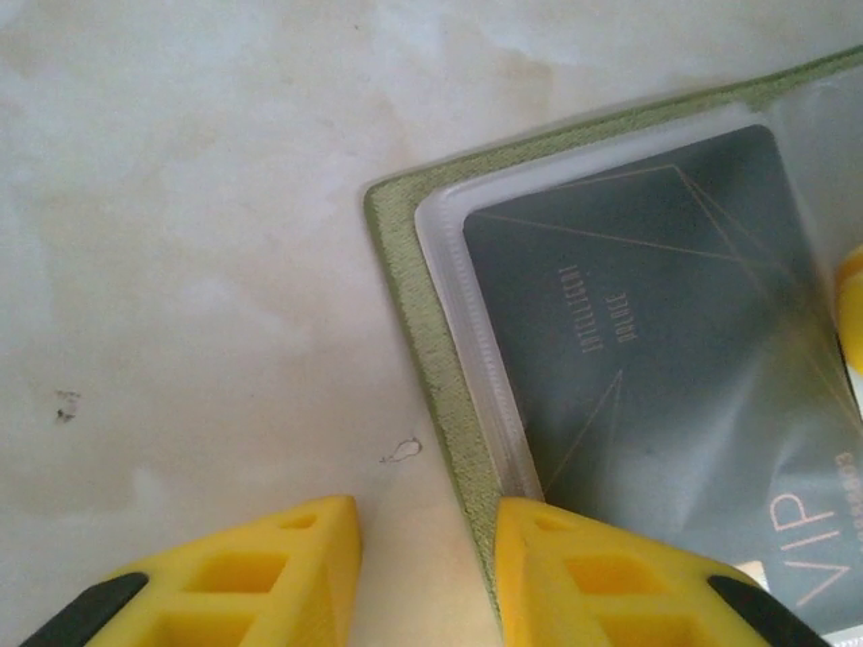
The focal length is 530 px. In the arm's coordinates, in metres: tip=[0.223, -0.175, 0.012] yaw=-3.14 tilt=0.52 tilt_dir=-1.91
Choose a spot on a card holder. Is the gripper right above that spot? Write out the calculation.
Card holder: pixel (406, 310)
Spot straight below the gripper: (424, 517)
Error right in the image ≈ -0.004 m
Error up in the image ≈ 0.038 m
Image right, in the arm's axes = (cos(yaw), sin(yaw)) = (cos(-3.14), sin(-3.14)) = (-1.000, -0.002)
Image up, in the arm's axes = (-sin(yaw), cos(yaw)) = (0.002, -1.000)
Move = error right · image right + error up · image up = -0.004 · (-1.000, -0.002) + 0.038 · (0.002, -1.000) = (0.004, -0.038) m
Target = tip + move = (0.223, -0.175) + (0.004, -0.038) = (0.227, -0.213) m
Length of the move = √(0.004² + (-0.038)²) = 0.038 m
Lined up (within 0.02 m)? 0.038 ≥ 0.02, so no
